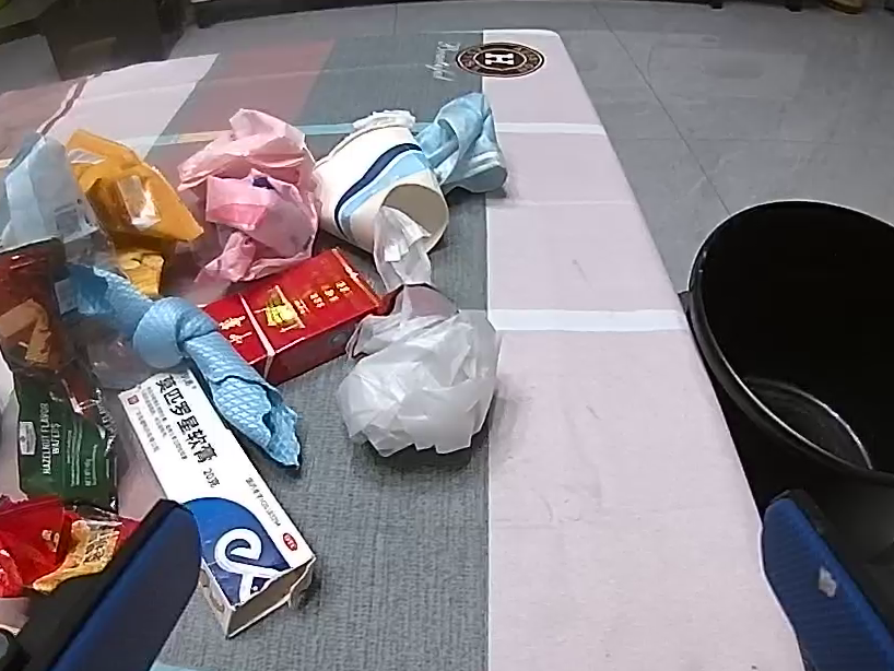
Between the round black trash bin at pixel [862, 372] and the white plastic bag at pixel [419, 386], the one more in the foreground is the white plastic bag.
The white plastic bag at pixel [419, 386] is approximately 6 centimeters in width.
